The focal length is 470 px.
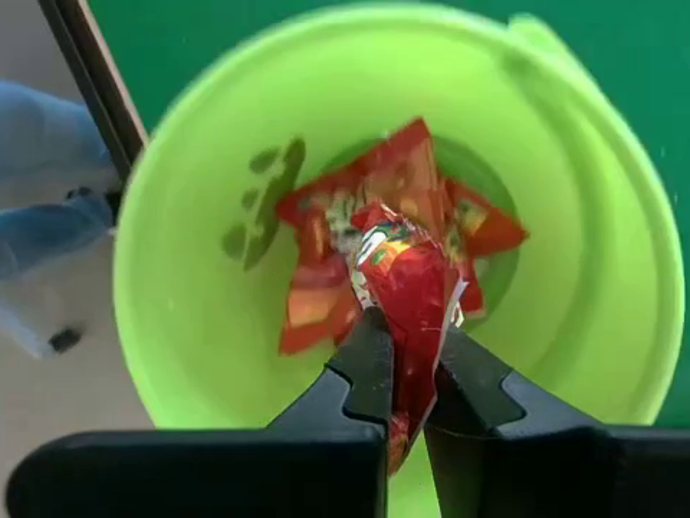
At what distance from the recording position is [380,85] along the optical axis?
153 mm

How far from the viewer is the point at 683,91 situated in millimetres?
195

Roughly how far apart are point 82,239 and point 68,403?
0.528m

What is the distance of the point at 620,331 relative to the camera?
5.00 inches

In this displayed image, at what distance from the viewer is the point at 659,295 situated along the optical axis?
4.29 inches

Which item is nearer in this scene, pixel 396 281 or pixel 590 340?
pixel 396 281

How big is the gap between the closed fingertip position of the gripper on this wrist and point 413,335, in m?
0.021

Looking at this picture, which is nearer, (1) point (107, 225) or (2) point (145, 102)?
(2) point (145, 102)

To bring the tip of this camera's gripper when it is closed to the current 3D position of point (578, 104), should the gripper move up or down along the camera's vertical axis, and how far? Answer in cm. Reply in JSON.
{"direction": "up", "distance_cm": 5.3}

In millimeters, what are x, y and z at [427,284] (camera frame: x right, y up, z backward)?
(16, -5, -89)

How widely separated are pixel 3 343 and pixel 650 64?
166.7 cm

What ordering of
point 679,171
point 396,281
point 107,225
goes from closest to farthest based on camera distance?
point 396,281 → point 679,171 → point 107,225

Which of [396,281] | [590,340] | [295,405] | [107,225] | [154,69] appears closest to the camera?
[295,405]

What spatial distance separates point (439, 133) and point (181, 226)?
0.114 meters

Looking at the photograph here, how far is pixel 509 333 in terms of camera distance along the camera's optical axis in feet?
0.672

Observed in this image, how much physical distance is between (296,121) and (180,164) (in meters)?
0.046

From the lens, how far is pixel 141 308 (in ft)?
0.466

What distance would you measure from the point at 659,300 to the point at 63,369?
155.8cm

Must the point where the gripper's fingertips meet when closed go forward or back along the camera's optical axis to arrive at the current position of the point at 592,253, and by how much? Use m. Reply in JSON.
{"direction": "forward", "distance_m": 0.034}

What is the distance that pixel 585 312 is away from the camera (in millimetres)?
150

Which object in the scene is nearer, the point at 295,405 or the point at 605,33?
the point at 295,405

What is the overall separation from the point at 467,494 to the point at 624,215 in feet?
0.273

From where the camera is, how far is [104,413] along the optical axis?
137.3 cm

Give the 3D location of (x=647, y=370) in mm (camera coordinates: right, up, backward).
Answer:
(76, -28, -113)

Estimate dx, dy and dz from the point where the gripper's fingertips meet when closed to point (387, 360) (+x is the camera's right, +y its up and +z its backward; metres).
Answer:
(-0.009, 0.001, 0.031)

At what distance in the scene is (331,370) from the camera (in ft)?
0.246

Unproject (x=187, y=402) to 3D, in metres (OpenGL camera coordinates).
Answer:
(-0.049, -0.045, -0.150)
